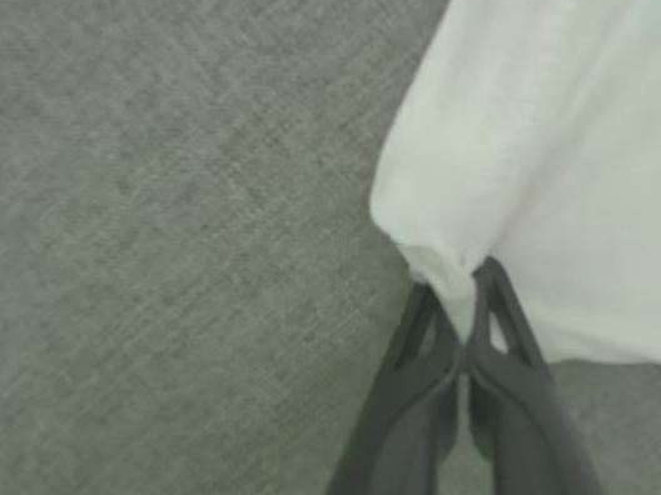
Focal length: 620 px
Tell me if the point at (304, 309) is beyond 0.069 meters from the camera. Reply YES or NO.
YES

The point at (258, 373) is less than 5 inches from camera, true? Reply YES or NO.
YES

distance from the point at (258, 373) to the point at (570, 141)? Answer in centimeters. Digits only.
5.9

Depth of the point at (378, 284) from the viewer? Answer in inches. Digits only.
3.6

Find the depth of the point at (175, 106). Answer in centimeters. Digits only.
9.1

